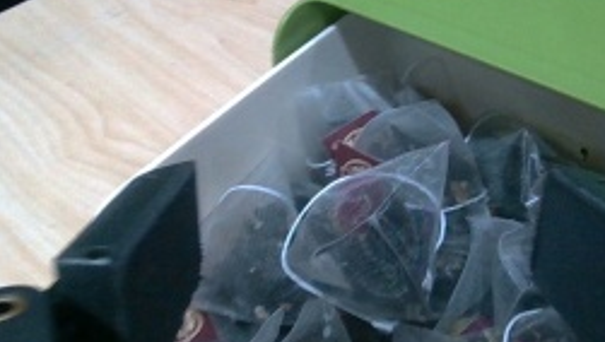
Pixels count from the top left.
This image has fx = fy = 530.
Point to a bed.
no bed in this image
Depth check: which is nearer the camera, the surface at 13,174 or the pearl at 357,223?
pearl not visible
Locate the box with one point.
225,145
